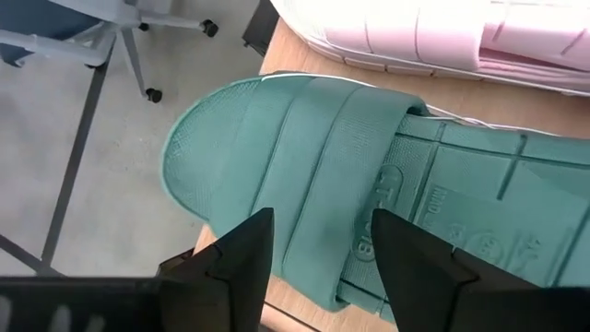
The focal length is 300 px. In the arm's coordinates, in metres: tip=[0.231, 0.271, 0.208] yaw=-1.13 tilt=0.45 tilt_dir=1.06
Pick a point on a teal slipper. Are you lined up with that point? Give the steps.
Teal slipper: pixel (304, 158)
Going straight down, the gripper lands at: (334, 213)
Gap right in the image ≈ -0.014 m
Gap up in the image ≈ 0.024 m
Image right, in the arm's axes = (cos(yaw), sin(yaw)) = (cos(-1.13), sin(-1.13)) = (0.427, -0.904)
Image up, in the arm's axes = (-sin(yaw), cos(yaw)) = (0.904, 0.427)
Move = gap right · image right + gap up · image up = -0.014 · (0.427, -0.904) + 0.024 · (0.904, 0.427) = (0.016, 0.023) m
Goal = tip + move = (0.231, 0.271) + (0.016, 0.023) = (0.247, 0.294) m
Length of the move = √(0.016² + 0.023²) = 0.028 m
Lined up (within 0.02 m)? 0.028 ≥ 0.02, so no
